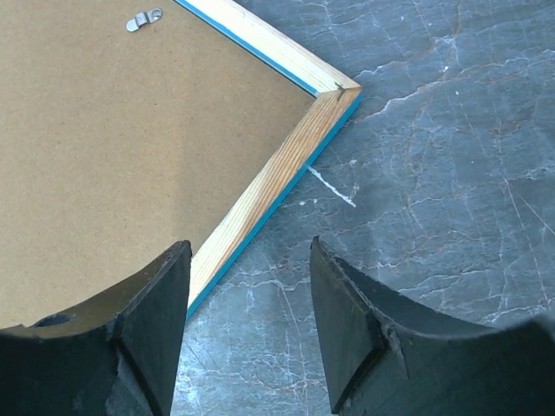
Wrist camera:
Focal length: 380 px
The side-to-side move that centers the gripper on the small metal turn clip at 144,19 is 2.6in to the left.
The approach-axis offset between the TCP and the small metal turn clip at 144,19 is 6.1in.
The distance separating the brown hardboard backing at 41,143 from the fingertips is 6.7in.
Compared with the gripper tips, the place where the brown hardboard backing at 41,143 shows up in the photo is higher.
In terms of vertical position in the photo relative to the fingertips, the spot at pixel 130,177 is further up.
